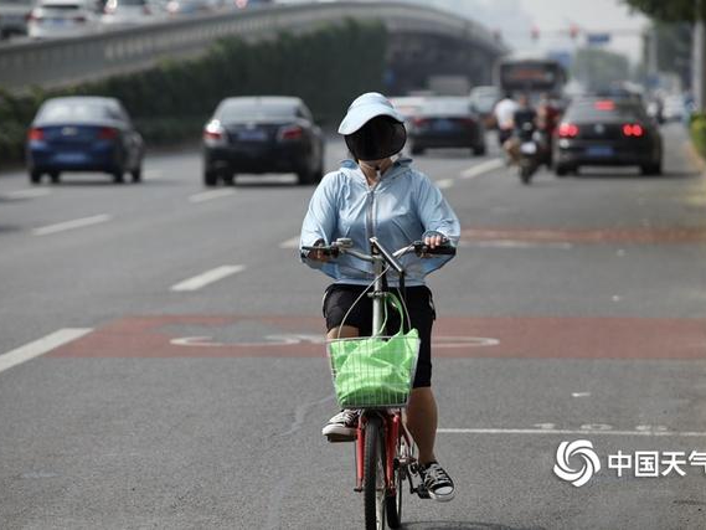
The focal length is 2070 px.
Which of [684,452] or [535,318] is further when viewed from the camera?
[535,318]

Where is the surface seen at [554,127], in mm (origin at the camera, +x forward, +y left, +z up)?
(41641, -4044, 2771)

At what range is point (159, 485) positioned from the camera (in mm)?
8159

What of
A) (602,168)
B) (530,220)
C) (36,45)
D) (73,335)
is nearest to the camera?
(73,335)

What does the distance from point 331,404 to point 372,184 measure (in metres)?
3.36

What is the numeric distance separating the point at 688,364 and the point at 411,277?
5134 millimetres

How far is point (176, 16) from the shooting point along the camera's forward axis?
77.5 metres

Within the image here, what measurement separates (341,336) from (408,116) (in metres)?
53.6

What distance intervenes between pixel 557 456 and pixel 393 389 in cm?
258

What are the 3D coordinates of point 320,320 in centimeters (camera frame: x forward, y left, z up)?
(1438, 22, -39)

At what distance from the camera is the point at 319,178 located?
36.8 meters

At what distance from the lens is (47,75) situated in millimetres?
53093

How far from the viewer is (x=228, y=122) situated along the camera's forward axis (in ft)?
114

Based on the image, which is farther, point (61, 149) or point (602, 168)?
point (602, 168)

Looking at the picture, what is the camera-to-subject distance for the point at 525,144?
118 feet

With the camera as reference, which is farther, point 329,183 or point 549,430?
point 549,430

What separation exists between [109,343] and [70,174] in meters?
28.6

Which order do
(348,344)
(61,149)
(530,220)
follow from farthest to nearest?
(61,149) → (530,220) → (348,344)

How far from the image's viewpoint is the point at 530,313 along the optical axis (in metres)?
14.8

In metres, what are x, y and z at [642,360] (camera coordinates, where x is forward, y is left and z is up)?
(12.19, -1.70, -0.56)

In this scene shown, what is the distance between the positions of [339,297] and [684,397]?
3870 millimetres

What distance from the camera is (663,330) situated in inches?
539

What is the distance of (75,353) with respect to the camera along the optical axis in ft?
41.1
